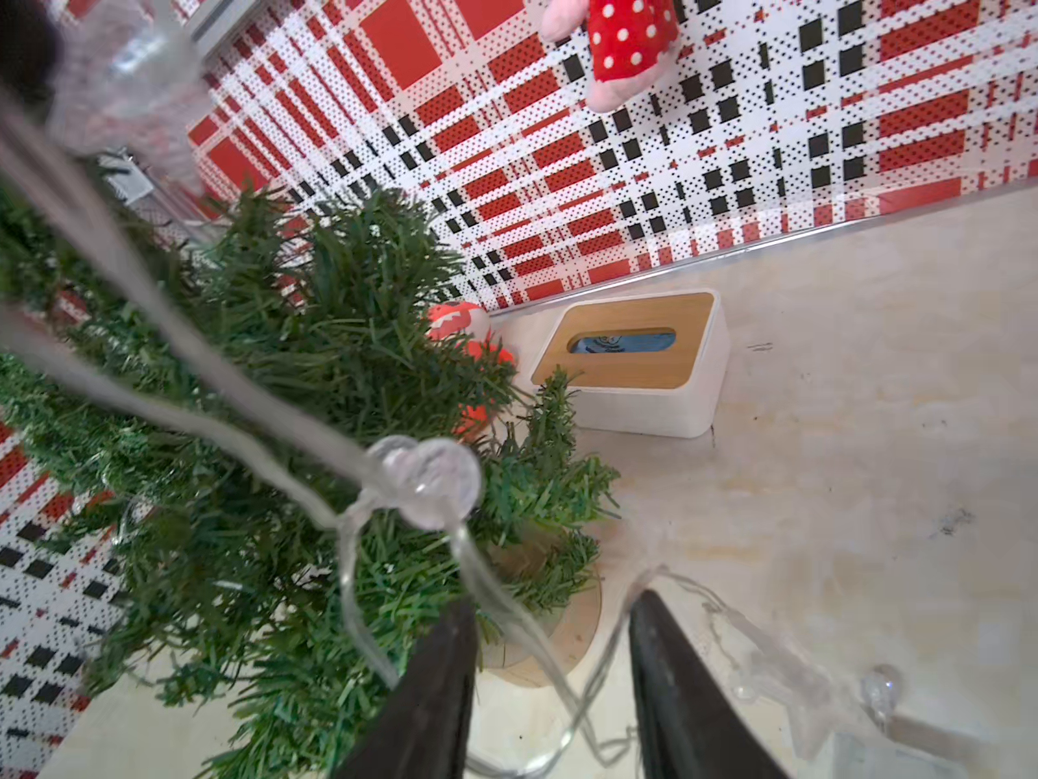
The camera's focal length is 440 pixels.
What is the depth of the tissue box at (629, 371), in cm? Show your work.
True size ≈ 13.7 cm
Edges: (623, 431), (637, 294)
Apparent size = √((637 − 623)² + (431 − 294)²) = 138 px
Depth = focal length × true size / apparent size = 440 × 13.7 / 138 = 43.7 cm
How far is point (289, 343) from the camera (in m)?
0.169
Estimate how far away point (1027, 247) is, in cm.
35.9
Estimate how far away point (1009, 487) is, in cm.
26.7
